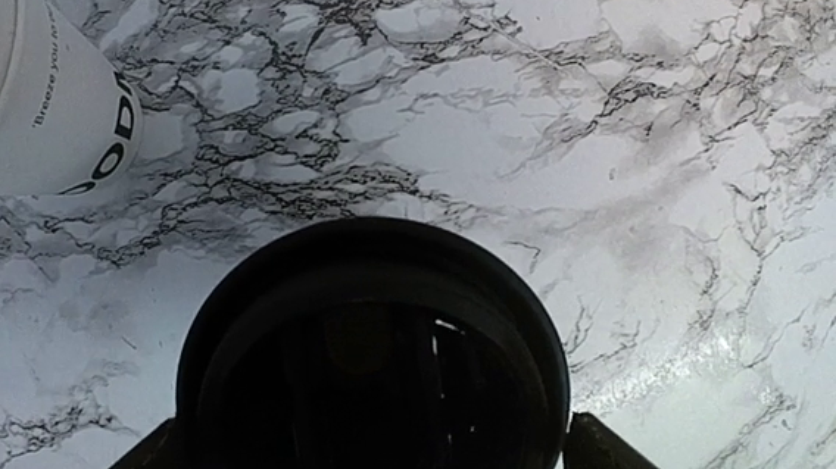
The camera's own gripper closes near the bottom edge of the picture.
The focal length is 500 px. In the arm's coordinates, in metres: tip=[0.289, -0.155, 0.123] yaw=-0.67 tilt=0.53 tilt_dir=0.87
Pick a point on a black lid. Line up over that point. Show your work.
Black lid: at (373, 372)
Where the gripper would land: (379, 449)
Offset right in the image ~ -0.001 m
Offset up in the image ~ 0.019 m
Image right, in the arm's axes = (cos(yaw), sin(yaw)) = (cos(-0.67), sin(-0.67)) = (0.784, -0.621)
Image up, in the arm's axes = (-sin(yaw), cos(yaw)) = (0.621, 0.784)
Move = offset right * image right + offset up * image up = -0.001 * (0.784, -0.621) + 0.019 * (0.621, 0.784) = (0.011, 0.016) m
New position = tip + move = (0.289, -0.155) + (0.011, 0.016) = (0.300, -0.139) m
Length of the move = sqrt(0.011**2 + 0.016**2) = 0.019 m
Lined up to begin with (within 0.02 m)? 0.019 < 0.02, so yes
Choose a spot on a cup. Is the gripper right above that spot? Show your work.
Cup: at (22, 111)
Where the gripper would land: (379, 449)
Offset right in the image ~ -0.102 m
Offset up in the image ~ 0.081 m
Image right, in the arm's axes = (cos(yaw), sin(yaw)) = (cos(-0.67), sin(-0.67)) = (0.784, -0.621)
Image up, in the arm's axes = (-sin(yaw), cos(yaw)) = (0.621, 0.784)
Move = offset right * image right + offset up * image up = -0.102 * (0.784, -0.621) + 0.081 * (0.621, 0.784) = (-0.030, 0.127) m
New position = tip + move = (0.289, -0.155) + (-0.030, 0.127) = (0.259, -0.028) m
Length of the move = sqrt((-0.030)**2 + 0.127**2) = 0.130 m
Lined up (within 0.02 m)? 0.130 >= 0.02, so no
